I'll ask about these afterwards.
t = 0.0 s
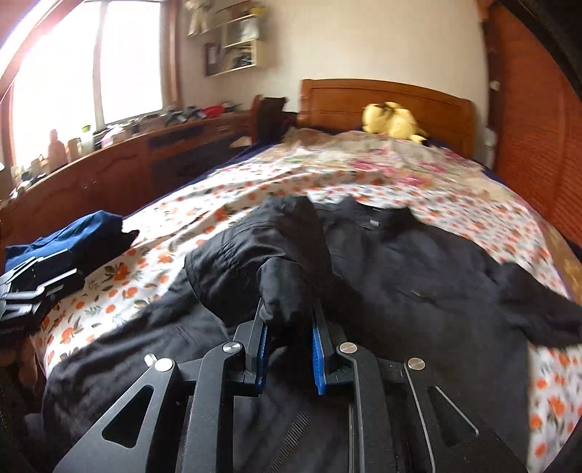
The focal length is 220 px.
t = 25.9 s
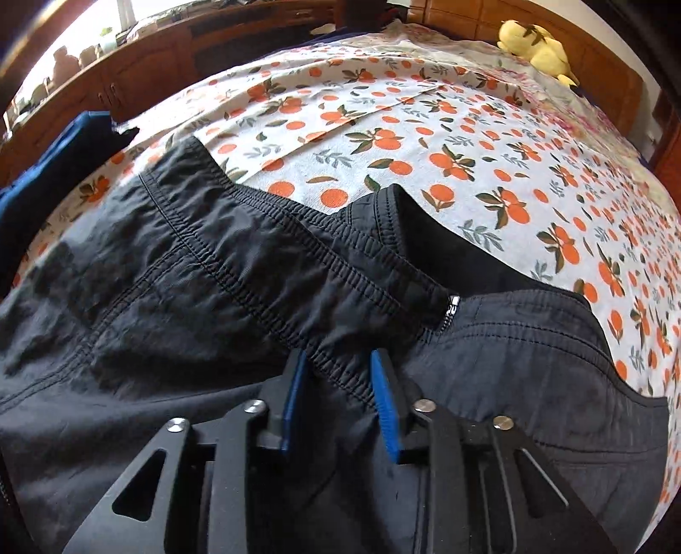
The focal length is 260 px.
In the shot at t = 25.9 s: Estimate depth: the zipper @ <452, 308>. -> ~13.3 centimetres
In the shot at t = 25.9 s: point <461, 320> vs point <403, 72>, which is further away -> point <403, 72>
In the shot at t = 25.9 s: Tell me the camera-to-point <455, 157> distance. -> ~24.2 centimetres
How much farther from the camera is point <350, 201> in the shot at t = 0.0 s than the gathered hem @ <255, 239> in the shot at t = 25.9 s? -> 32.5 centimetres
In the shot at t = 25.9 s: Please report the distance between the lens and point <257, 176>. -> ~21.9 centimetres
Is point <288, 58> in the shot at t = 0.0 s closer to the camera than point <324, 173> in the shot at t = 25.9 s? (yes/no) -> no
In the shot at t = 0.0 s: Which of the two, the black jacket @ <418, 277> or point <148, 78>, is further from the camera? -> point <148, 78>
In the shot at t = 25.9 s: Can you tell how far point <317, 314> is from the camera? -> ~12.2 centimetres
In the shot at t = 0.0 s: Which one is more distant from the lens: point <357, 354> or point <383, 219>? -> point <383, 219>
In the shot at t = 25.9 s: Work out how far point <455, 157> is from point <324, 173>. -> ~14.8 centimetres
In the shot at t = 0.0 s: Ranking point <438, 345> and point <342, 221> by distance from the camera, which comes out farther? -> point <342, 221>
